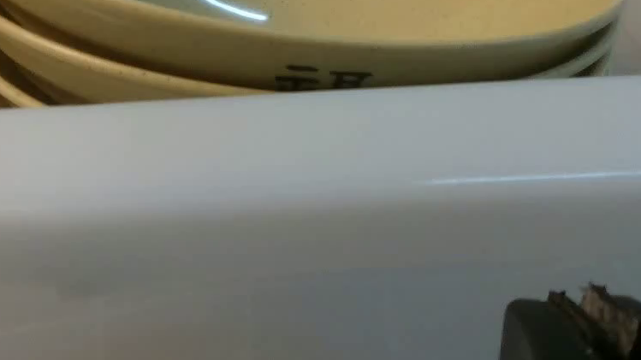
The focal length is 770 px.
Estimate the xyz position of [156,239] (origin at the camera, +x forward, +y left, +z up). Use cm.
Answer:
(12.3, 2.6, -1.0)

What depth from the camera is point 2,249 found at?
12.3 centimetres

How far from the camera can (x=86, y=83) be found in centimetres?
18.5

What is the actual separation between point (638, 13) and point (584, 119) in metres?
0.34

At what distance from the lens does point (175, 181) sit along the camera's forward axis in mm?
122

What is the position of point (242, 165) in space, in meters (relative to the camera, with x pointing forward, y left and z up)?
(0.122, 0.012, 0.002)

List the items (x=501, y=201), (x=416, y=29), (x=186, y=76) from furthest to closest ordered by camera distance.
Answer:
(x=416, y=29)
(x=186, y=76)
(x=501, y=201)

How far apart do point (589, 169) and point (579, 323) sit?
0.03m

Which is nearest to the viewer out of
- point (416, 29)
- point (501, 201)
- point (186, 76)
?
point (501, 201)

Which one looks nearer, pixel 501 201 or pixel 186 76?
pixel 501 201

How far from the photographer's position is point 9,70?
206mm

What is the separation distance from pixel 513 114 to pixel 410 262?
0.097ft

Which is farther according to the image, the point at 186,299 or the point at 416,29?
the point at 416,29

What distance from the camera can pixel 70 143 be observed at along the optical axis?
0.12m

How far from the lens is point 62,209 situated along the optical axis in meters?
0.12

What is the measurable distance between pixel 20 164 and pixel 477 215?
73 mm

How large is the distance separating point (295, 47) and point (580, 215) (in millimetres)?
72

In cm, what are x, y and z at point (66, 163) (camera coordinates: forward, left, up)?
(12.3, 4.1, 0.3)

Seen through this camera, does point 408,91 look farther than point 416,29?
No

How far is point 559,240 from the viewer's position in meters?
0.13

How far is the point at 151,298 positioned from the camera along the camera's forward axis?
136 mm

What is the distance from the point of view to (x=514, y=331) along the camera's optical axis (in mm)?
113

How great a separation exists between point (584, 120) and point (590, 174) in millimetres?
12
